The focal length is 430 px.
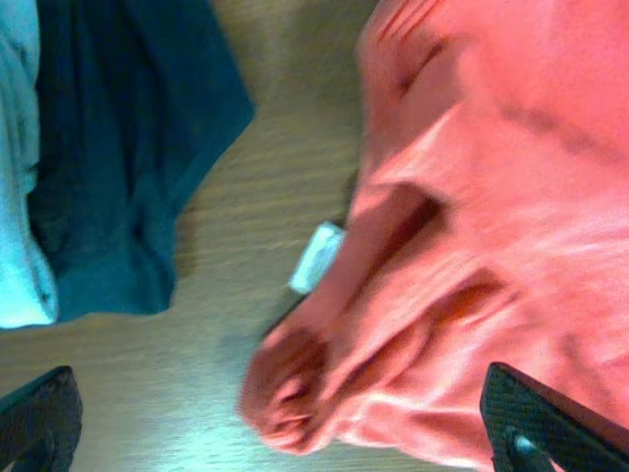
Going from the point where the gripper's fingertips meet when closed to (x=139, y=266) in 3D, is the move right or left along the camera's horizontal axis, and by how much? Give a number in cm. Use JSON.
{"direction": "left", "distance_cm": 7.0}

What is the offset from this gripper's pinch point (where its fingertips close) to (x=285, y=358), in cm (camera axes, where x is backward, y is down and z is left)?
(-10.7, 2.4, 0.7)

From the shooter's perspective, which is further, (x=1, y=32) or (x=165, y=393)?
(x=165, y=393)

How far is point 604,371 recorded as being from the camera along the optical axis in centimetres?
17.4

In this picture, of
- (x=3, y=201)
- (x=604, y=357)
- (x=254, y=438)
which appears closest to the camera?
(x=3, y=201)

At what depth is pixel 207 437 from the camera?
23.0cm

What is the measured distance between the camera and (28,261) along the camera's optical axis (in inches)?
5.73

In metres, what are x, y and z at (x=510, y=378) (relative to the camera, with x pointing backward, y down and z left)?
(-0.087, 0.028, -0.039)

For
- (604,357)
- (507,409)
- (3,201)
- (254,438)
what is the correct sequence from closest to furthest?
1. (507,409)
2. (3,201)
3. (604,357)
4. (254,438)

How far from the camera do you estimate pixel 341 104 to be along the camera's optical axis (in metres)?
0.18

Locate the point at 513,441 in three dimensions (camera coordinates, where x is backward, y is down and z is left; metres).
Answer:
(-0.086, 0.041, -0.039)

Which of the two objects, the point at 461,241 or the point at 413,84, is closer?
the point at 413,84

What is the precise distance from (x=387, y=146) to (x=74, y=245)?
0.13 meters

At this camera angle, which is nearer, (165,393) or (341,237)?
(341,237)

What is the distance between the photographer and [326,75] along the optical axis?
0.18 meters

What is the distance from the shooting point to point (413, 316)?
0.18 metres

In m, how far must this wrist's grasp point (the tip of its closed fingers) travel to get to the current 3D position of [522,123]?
0.10

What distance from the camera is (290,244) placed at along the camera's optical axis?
198 mm

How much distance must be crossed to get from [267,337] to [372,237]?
7.1 cm

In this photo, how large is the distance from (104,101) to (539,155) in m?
0.16

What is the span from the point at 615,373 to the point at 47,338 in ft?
0.91

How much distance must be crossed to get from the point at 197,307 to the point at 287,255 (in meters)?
0.06

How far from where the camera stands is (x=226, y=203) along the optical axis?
198 millimetres

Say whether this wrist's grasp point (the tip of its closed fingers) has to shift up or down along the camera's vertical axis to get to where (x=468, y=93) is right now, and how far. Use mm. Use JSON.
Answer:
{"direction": "up", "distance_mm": 74}

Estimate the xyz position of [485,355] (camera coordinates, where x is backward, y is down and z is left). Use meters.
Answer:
(-0.181, 0.050, -0.070)

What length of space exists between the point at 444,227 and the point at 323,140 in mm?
63

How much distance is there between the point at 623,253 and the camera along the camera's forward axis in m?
0.14
